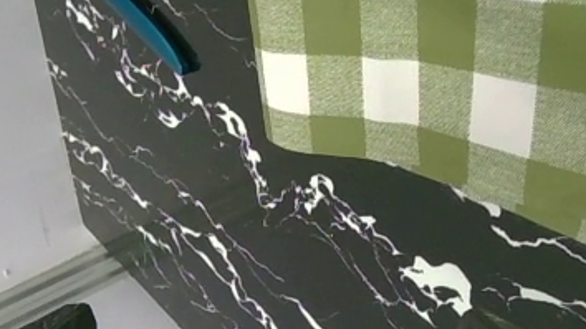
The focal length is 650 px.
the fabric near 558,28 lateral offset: Right: 8 cm.
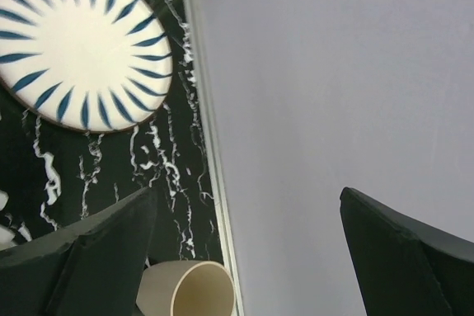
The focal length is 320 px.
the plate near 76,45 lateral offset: Left: 20 cm.
